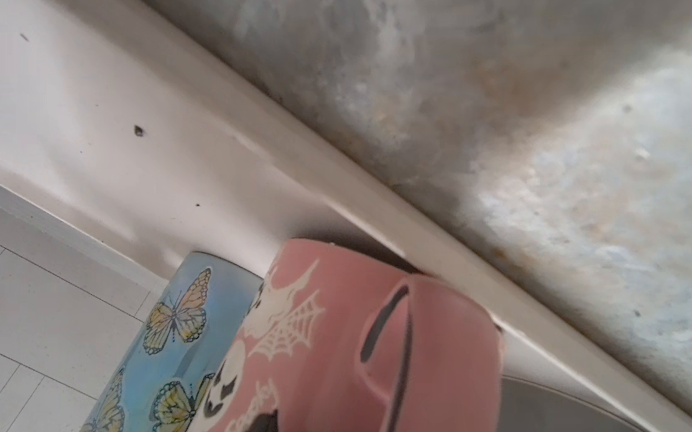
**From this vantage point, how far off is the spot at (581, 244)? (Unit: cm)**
8.9 cm

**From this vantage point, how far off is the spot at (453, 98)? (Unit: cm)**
7.1 cm

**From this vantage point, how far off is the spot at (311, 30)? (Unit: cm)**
7.2 cm

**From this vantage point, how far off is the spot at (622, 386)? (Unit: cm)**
11.4 cm

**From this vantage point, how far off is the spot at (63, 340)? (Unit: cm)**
67.3 cm

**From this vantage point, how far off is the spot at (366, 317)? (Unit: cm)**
9.4 cm

